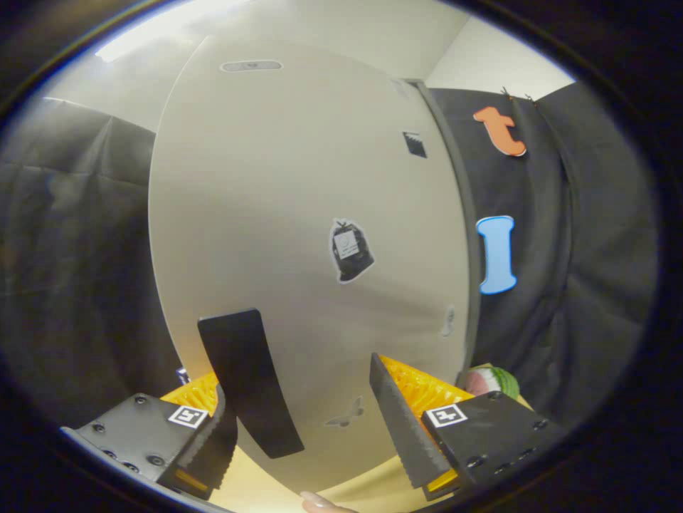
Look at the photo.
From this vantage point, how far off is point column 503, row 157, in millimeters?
573 mm.
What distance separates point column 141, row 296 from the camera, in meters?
I'd estimate 0.545 m.
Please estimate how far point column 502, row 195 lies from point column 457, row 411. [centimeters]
Looks like 78.0 cm.
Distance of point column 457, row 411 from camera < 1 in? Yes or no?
No
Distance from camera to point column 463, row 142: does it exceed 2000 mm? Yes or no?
No
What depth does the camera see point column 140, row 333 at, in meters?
0.502 m from the camera.
